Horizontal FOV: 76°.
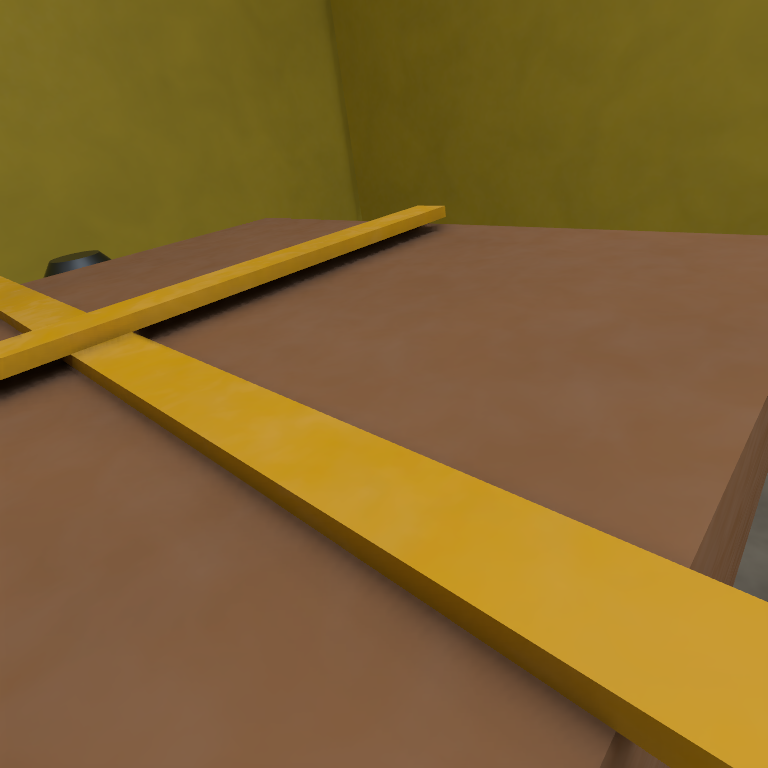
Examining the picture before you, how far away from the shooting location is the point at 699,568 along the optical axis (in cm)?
19.7

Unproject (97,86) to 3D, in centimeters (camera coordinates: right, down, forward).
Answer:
(-153.5, -159.4, 263.0)

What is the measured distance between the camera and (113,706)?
0.496ft

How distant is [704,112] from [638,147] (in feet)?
0.999

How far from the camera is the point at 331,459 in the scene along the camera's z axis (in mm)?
223

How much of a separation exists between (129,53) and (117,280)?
2820 mm

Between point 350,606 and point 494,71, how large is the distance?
10.949 feet

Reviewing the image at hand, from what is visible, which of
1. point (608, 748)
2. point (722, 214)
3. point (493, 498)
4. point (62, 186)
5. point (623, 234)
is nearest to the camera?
point (608, 748)

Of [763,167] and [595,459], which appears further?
[763,167]

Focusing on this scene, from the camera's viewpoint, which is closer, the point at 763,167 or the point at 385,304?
the point at 385,304

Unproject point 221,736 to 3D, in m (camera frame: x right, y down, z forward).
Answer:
(-0.046, 0.100, 0.139)

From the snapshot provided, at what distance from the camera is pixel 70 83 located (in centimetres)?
254.3

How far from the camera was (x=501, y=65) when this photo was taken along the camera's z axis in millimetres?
2804

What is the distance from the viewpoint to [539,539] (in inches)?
6.60

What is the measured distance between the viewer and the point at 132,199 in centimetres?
288.5

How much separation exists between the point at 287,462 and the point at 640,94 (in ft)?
9.663

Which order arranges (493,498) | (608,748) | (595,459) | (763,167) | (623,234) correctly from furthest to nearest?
(763,167) > (623,234) > (595,459) > (493,498) > (608,748)

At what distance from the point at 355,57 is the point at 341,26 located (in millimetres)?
219

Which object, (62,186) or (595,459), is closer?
(595,459)

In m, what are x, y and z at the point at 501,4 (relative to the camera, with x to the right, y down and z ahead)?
(0.639, -2.064, 2.669)

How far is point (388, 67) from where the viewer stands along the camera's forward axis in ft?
10.823

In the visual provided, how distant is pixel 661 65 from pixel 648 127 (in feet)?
0.855

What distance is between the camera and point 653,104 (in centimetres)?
240.2
